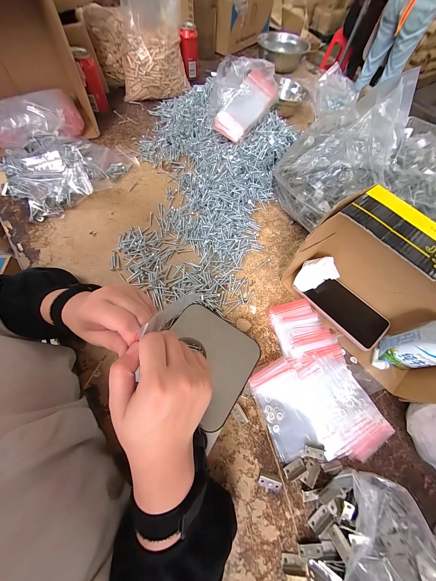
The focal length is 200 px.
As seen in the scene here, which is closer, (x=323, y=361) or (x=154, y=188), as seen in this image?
(x=323, y=361)

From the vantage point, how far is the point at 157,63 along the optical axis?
0.555m

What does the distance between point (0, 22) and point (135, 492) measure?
76.7 cm

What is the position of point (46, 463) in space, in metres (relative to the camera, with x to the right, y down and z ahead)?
(-0.159, 0.161, 0.182)

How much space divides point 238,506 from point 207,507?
0.266ft

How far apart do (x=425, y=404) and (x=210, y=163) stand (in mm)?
593

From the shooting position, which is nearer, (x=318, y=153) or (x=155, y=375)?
(x=155, y=375)

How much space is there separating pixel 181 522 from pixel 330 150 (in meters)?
0.488

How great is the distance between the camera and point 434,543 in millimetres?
205

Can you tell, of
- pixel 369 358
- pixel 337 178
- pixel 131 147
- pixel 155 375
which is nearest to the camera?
pixel 155 375

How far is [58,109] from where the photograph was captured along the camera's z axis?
0.446 meters

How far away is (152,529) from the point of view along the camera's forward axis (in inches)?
6.35

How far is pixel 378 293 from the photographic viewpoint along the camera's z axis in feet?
1.129

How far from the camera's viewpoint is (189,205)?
44.0cm

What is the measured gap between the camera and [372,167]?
282mm

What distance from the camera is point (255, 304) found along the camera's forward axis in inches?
14.62

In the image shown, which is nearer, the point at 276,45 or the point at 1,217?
the point at 1,217

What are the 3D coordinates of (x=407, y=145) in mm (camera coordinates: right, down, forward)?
(377, -287, 389)

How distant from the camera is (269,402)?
30.2 cm

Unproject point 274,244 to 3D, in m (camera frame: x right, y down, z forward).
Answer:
(0.126, -0.102, 0.434)

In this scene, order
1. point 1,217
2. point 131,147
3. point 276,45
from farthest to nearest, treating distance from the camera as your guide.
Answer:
point 276,45 → point 131,147 → point 1,217

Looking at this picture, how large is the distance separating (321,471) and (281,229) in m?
0.433

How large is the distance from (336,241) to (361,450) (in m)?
0.321
